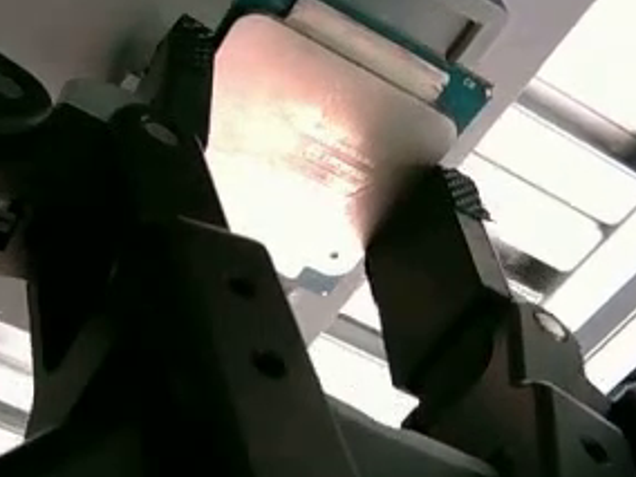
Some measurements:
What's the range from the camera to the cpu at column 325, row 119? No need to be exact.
Approximately 14 centimeters.

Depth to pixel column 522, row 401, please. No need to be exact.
Depth: 10 centimeters.

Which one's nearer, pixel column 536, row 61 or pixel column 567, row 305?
It looks like pixel column 536, row 61 is nearer.

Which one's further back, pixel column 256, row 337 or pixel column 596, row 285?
That's pixel column 596, row 285.

